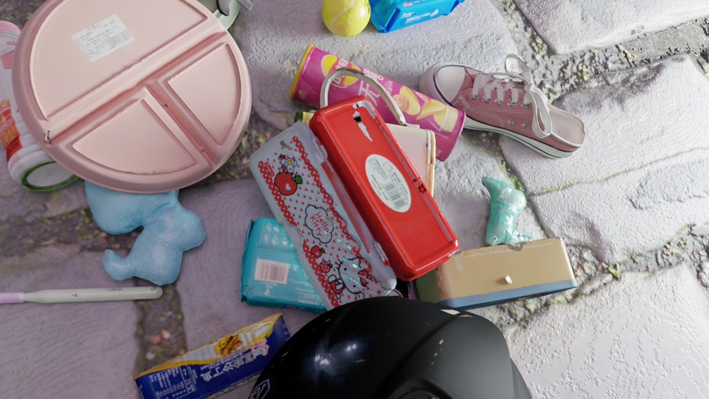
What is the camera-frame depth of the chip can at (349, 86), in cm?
63.4
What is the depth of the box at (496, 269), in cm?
57.5
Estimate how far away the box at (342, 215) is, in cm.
51.9
